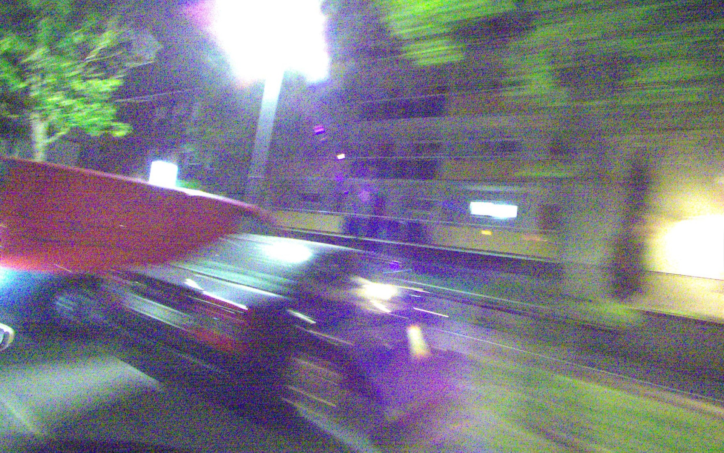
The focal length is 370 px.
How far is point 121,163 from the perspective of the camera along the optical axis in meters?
28.1

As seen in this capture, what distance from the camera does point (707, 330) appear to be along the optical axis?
711cm

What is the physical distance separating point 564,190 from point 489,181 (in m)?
13.9

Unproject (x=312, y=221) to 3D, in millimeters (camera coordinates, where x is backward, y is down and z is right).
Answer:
(-19565, -764, -2704)

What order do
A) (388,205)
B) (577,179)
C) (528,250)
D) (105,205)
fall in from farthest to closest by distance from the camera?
(388,205) > (528,250) > (105,205) > (577,179)

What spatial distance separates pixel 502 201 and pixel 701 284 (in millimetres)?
7149

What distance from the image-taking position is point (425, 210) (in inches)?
721

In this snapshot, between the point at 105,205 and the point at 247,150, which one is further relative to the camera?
the point at 247,150

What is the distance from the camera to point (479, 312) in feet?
30.3

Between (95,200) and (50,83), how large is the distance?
307 inches

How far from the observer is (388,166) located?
1760cm

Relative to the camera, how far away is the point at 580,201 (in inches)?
120

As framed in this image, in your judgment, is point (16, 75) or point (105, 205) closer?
point (105, 205)

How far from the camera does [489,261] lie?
1610 cm

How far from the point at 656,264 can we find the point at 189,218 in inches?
508

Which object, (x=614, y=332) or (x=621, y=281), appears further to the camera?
(x=621, y=281)

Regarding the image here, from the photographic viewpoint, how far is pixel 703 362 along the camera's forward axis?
709 cm

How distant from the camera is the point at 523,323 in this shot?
8714 millimetres

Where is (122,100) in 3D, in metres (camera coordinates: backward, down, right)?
(-8.72, -3.05, -5.65)

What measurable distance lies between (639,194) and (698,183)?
215 cm

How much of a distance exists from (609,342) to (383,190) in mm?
12743

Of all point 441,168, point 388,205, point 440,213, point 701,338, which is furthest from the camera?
point 388,205

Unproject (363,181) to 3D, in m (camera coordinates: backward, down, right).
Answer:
(-18.18, -2.60, 0.00)
